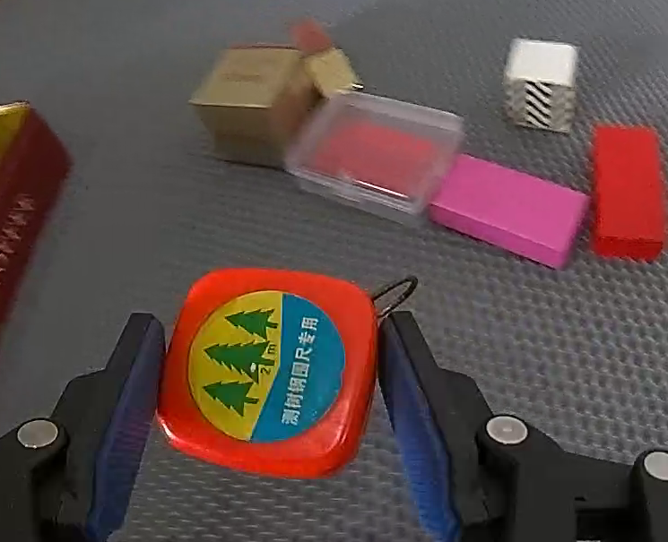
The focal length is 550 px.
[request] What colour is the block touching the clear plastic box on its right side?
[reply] Bright pink
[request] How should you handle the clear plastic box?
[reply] Grip it gently by its sides so the thin plastic doesn't crack and the lid stays shut.
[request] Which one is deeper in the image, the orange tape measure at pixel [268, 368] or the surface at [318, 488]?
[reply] That would be the surface at [318, 488].
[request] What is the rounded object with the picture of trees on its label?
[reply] It is a tape measure with a black wrist loop.
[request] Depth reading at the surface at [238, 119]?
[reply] Roughly 24.9 cm.
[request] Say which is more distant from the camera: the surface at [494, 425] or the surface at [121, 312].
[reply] The surface at [121, 312] sits farther back.
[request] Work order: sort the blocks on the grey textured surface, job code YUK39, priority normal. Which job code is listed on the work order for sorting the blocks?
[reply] The job code is YUK39.
